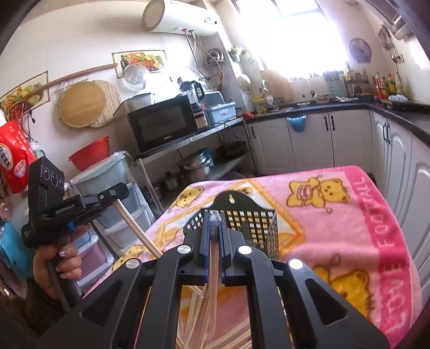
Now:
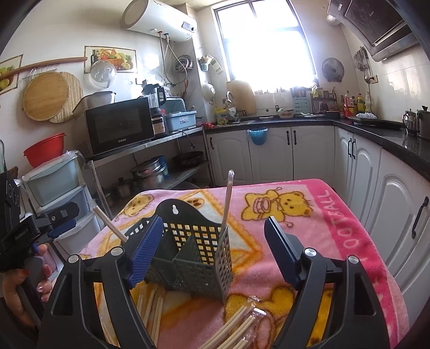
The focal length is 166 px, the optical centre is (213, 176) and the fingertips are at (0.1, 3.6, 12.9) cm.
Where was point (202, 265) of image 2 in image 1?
[257, 244]
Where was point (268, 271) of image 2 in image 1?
[309, 251]
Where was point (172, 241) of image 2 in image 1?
[228, 227]
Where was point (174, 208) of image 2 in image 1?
[230, 197]
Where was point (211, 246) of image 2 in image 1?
[261, 229]
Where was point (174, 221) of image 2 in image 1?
[230, 209]
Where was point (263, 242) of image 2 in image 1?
[305, 225]
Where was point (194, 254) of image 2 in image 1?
[247, 237]
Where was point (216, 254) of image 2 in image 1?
[267, 236]
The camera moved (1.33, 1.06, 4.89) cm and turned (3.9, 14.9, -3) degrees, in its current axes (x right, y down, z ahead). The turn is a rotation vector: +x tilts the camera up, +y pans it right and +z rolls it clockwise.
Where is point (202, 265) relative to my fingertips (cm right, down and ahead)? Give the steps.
Match in image 1: (257, 244)
Lens distortion: too large to triangulate
Depth ~ 18.6 cm
Right of the camera ~ -1.3 cm
Down from the camera ~ 11.2 cm
From the fingertips = (right, down, depth) - fingertips = (-1.3, 11.2, 18.6) - (0.1, 3.6, 12.9) = (-1.4, 7.6, 5.7) cm
If I closed now, would that point be between the fingertips? no
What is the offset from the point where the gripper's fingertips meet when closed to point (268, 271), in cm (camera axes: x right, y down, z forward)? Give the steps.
Match in image 1: (309, 251)
Lens distortion: too large to triangulate
Depth ~ 25.1 cm
Right of the camera ~ 10.0 cm
Down from the camera ~ 17.0 cm
From the fingertips = (right, down, depth) - fingertips = (10.0, 17.0, 25.1) - (0.1, 3.6, 12.9) = (9.9, 13.4, 12.2) cm
If I closed now, would that point be between the fingertips? no
